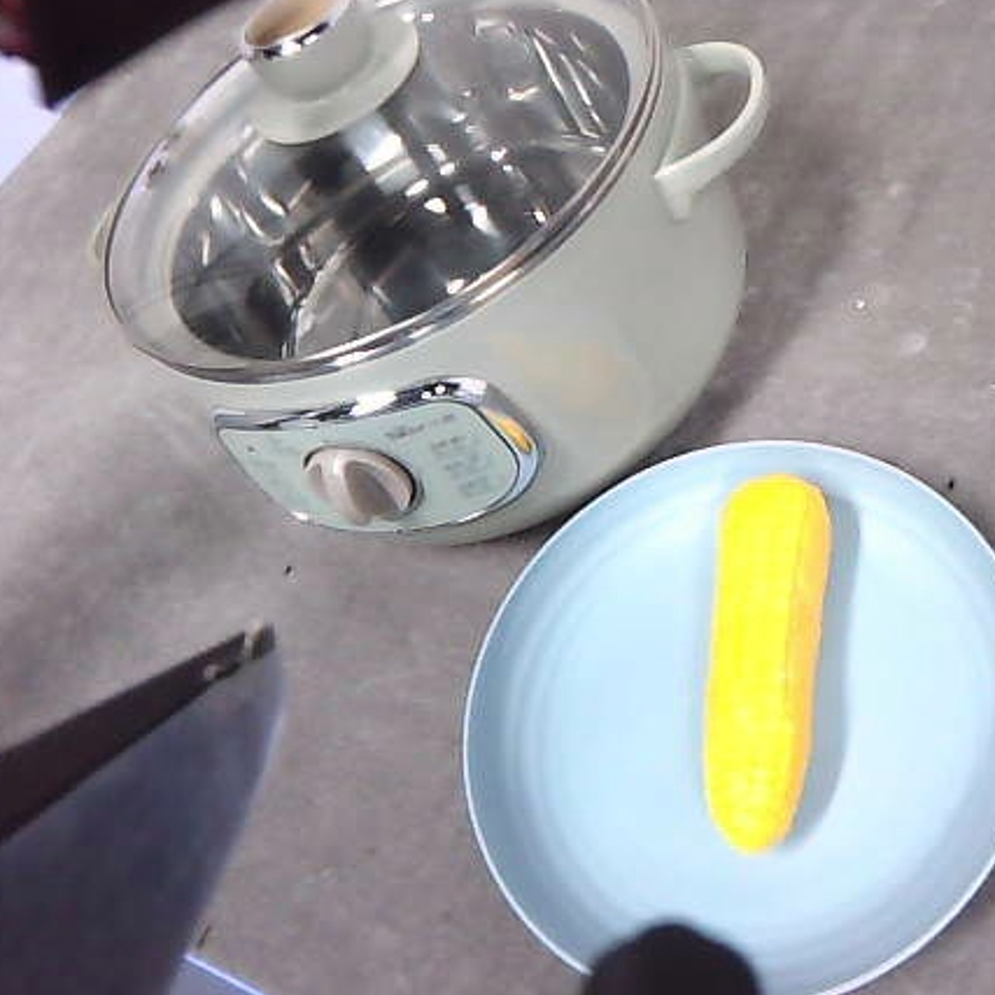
Teleop check: in the wrist view, should I jog up or down to line up with the light blue plate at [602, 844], and how far in cm? Roughly is fine. 18 cm down
Along the approach direction, how far is the light blue plate past the fingertips in cm? Roughly is fine. 17 cm
Quick one: depth of the corn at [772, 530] in cm? Roughly is fine. 37 cm
